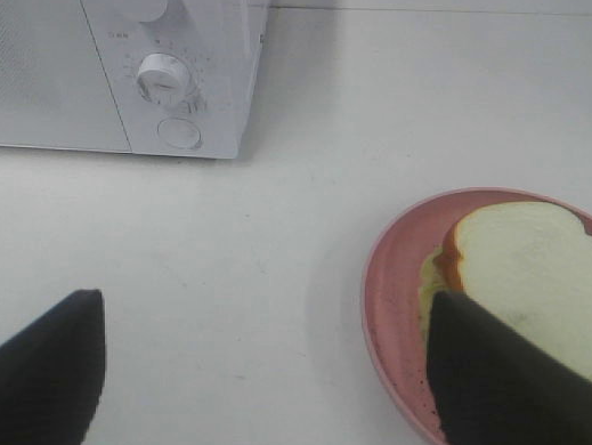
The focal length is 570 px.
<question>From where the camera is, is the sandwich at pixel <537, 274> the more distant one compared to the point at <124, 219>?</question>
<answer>No.</answer>
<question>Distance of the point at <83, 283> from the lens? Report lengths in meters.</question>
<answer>About 0.431 meters.</answer>
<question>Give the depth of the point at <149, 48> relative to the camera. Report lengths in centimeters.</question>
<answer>About 38.6 centimeters.</answer>
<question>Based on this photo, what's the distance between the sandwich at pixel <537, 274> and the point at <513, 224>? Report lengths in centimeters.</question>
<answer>About 3.9 centimeters.</answer>
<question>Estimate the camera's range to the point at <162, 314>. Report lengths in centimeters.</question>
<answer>About 41.6 centimeters.</answer>
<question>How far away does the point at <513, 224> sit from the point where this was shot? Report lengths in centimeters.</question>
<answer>About 39.8 centimeters.</answer>
